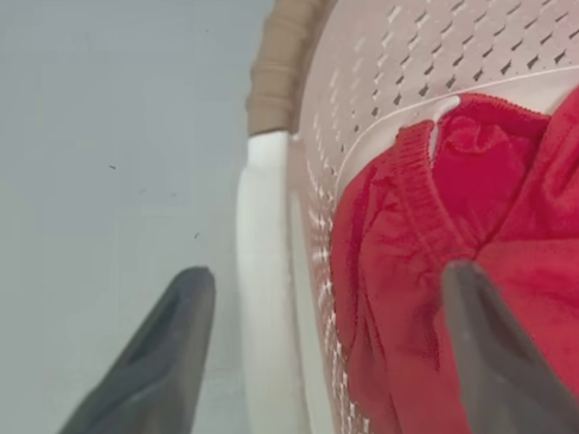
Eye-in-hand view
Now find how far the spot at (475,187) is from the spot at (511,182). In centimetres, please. 1.6 centimetres
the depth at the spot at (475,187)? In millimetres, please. 246 millimetres
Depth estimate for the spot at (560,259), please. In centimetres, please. 20.5 centimetres
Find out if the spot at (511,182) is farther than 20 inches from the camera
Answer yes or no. no
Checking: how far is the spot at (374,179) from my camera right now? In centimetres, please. 25.3 centimetres
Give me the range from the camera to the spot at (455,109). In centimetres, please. 25.6 centimetres
